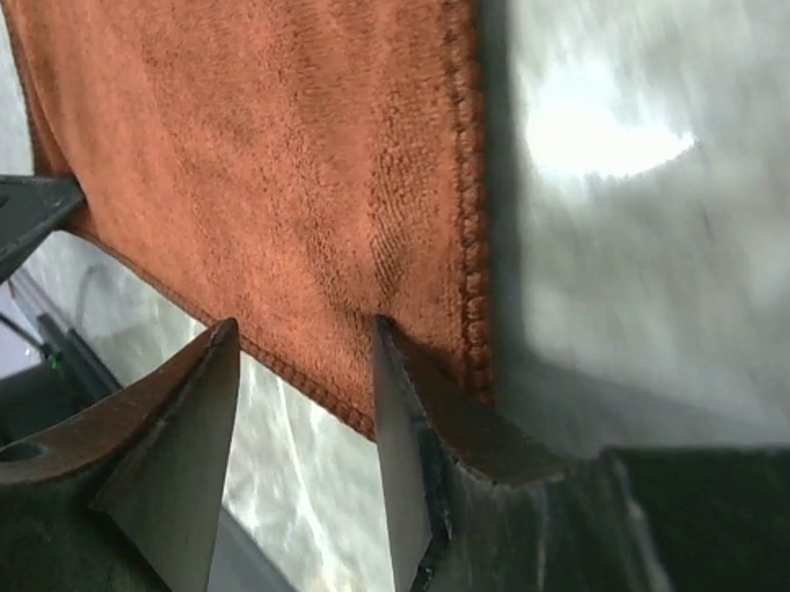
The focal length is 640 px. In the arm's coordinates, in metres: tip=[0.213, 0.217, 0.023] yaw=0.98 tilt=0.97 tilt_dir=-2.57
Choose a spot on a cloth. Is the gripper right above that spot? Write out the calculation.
Cloth: pixel (244, 43)
Going straight down, the gripper lands at: (352, 314)
Gap right in the picture ≈ -0.042 m
Gap up in the picture ≈ 0.057 m
Picture right, in the arm's axes = (cos(yaw), sin(yaw)) = (cos(0.98), sin(0.98)) = (0.557, 0.830)
Picture up, in the arm's axes = (-sin(yaw), cos(yaw)) = (-0.830, 0.557)
Move = gap right · picture right + gap up · picture up = -0.042 · (0.557, 0.830) + 0.057 · (-0.830, 0.557) = (-0.071, -0.003) m
New position = tip + move = (0.213, 0.217) + (-0.071, -0.003) = (0.142, 0.214) m
Length of the move = √((-0.071)² + (-0.003)²) = 0.071 m
Lined up (within 0.02 m)? 0.071 ≥ 0.02, so no
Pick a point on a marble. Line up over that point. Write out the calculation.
Marble: pixel (676, 317)
Going straight down, the gripper lands at: (352, 314)
Gap right in the picture ≈ 0.069 m
Gap up in the picture ≈ 0.038 m
Picture right, in the arm's axes = (cos(yaw), sin(yaw)) = (cos(0.98), sin(0.98)) = (0.557, 0.830)
Picture up, in the arm's axes = (-sin(yaw), cos(yaw)) = (-0.830, 0.557)
Move = gap right · picture right + gap up · picture up = 0.069 · (0.557, 0.830) + 0.038 · (-0.830, 0.557) = (0.007, 0.078) m
New position = tip + move = (0.213, 0.217) + (0.007, 0.078) = (0.220, 0.295) m
Length of the move = √(0.007² + 0.078²) = 0.078 m
Lined up before moving (within 0.02 m)? 0.078 ≥ 0.02, so no
